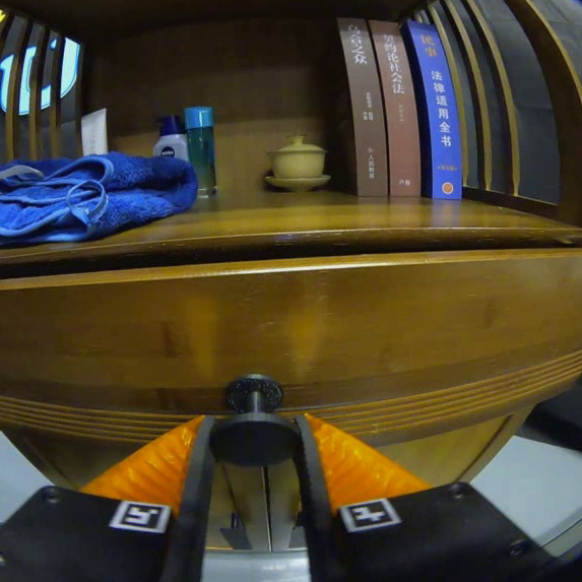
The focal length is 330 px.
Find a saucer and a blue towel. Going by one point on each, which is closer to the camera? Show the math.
Saucer: at (311, 182), depth ~ 38.9 cm
Blue towel: at (67, 200), depth ~ 16.5 cm
Depths: 16.5 < 38.9
Closer: blue towel
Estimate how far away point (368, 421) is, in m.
0.143
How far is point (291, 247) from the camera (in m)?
0.160
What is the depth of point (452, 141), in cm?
28.2
